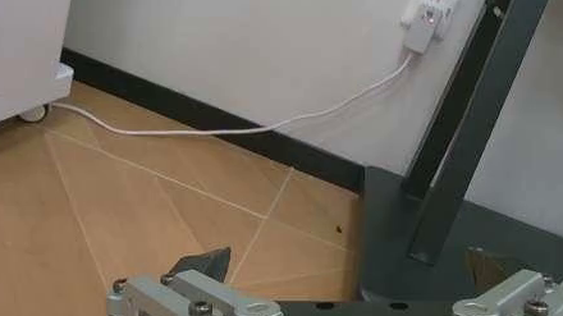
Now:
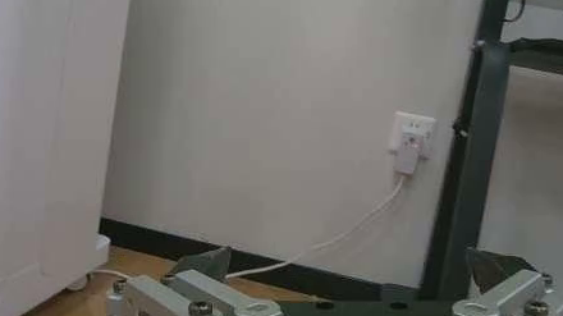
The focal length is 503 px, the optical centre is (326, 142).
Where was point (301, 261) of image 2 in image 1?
[281, 129]
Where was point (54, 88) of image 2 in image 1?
out of view
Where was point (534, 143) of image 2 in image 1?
[561, 42]
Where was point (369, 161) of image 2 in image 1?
[376, 32]
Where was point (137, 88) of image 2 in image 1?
out of view
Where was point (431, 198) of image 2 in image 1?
[436, 84]
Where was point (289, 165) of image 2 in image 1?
[286, 22]
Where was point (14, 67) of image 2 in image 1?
out of view
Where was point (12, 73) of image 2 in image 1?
out of view
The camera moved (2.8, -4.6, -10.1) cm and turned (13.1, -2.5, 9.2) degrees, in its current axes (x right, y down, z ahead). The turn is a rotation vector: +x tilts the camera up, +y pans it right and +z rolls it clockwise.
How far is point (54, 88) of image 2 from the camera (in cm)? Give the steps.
Match in image 1: out of view, so can't triangulate
Depth ≈ 68.8 cm
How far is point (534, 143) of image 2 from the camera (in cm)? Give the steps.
Match in image 1: (561, 42)
Lens distortion: small
Without the rotation = (561, 42) rotated by (-13.1, 2.5, -9.2) degrees = (572, 119)
Parallax in x = 572 − 534 = 38 px
Pixels from centre = 572 − 326 = 246 px
Depth = (focal length × move right − pixels from centre × move ahead) / parallax = (503 × 2.8 − 246 × (-10.1)) / 38 = (1408.4 − (-2484.6)) / 38 = 3893 / 38 = 102.4 cm
